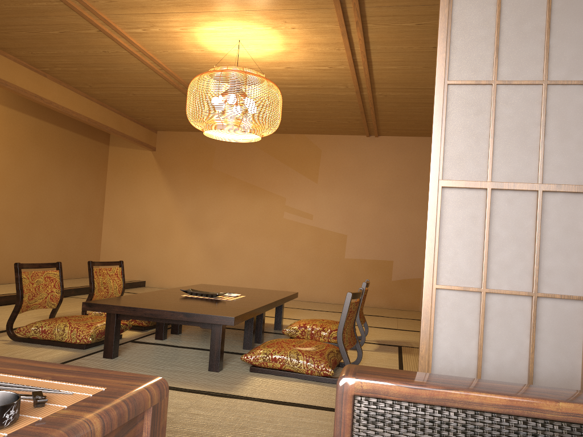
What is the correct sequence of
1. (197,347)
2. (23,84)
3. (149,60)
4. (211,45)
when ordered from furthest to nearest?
(23,84), (149,60), (211,45), (197,347)

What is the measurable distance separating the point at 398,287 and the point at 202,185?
3.36 metres

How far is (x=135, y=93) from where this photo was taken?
604cm

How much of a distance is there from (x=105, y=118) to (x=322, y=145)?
3060 millimetres

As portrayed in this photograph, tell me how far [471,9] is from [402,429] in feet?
7.16

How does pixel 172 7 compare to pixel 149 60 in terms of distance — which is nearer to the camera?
pixel 172 7

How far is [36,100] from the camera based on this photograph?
5.42 meters

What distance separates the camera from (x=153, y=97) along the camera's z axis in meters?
6.19

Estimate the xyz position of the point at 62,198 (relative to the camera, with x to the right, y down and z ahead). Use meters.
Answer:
(-3.26, -0.43, 7.19)

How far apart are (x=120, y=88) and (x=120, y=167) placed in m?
2.52

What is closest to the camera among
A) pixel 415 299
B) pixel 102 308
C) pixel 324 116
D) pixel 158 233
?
pixel 102 308

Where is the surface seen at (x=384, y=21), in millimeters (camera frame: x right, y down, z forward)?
(686, -1533, 3742)

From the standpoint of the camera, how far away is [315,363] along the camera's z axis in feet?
9.80

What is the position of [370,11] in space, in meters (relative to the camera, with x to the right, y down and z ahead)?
(0.56, -1.55, 3.59)

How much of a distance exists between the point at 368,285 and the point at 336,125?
3.33m

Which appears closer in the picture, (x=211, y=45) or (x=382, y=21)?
(x=382, y=21)

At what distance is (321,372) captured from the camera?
2964 mm

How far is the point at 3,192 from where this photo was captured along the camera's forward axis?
6.12m

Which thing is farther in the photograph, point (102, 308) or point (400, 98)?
point (400, 98)

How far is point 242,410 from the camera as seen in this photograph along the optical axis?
7.84ft

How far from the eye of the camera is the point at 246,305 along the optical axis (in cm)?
353

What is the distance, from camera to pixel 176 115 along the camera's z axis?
702cm

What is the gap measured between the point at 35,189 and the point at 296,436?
5.83 m
